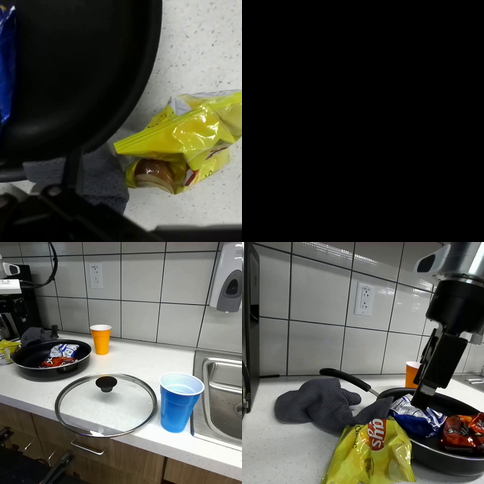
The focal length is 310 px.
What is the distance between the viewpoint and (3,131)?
29.8 centimetres

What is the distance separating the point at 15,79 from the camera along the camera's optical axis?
0.878 feet

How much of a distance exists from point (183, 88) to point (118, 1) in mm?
104

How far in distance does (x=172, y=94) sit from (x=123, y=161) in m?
0.084

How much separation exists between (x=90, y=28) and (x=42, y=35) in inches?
1.70

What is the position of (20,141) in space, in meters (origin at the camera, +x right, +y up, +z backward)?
(-0.100, -0.021, -0.301)

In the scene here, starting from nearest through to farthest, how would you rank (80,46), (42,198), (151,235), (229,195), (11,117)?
(151,235) < (42,198) < (80,46) < (11,117) < (229,195)

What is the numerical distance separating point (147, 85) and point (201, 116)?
93mm

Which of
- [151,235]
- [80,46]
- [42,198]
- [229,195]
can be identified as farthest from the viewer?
[229,195]

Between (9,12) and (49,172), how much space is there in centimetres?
12.8

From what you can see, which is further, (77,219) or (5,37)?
(5,37)

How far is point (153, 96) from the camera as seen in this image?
0.303m

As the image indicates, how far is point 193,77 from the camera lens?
0.967ft

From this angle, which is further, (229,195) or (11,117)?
(229,195)

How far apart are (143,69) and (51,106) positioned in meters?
0.111

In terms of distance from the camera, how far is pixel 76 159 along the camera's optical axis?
0.140 m

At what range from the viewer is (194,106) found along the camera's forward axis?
22.4cm

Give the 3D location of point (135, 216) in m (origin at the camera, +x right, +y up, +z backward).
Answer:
(0.018, -0.119, -0.384)

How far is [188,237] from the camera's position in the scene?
90 mm

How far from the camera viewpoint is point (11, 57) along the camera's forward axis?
254 millimetres

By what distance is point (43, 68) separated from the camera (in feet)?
0.908

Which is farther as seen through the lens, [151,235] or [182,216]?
[182,216]

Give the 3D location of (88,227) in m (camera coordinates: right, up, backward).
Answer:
(-0.010, -0.031, -0.088)
